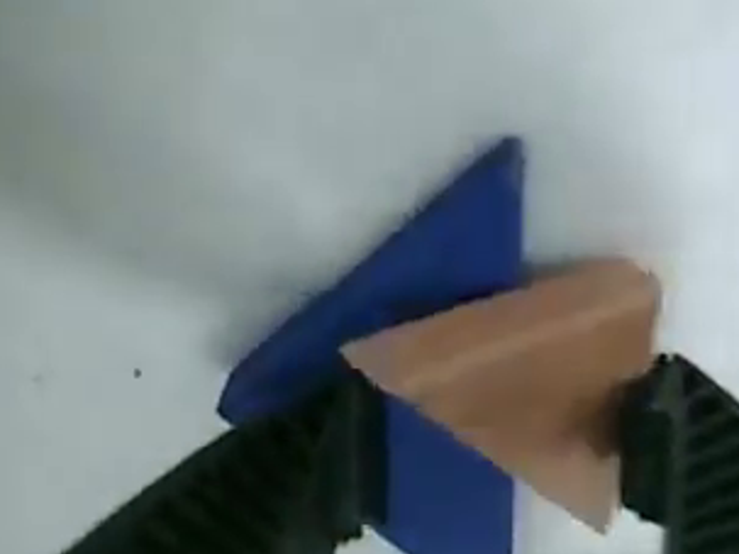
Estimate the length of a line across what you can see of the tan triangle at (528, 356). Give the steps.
Real size ≈ 2.4 cm
Endpoints: (470, 445), (595, 256)
Size in pixels = √((595 - 470)² + (445 - 256)²) = 227 px
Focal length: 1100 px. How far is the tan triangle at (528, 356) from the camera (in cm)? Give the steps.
Depth = focal length × real size / size in pixels = 1100 × 2.4 / 227 = 11.6 cm
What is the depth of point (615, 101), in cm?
9.5
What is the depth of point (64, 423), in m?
0.12
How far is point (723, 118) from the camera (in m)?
0.10
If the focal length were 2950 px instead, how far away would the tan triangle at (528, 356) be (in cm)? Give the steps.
Depth = focal length × real size / size in pixels = 2950 × 2.4 / 227 = 31.2 cm
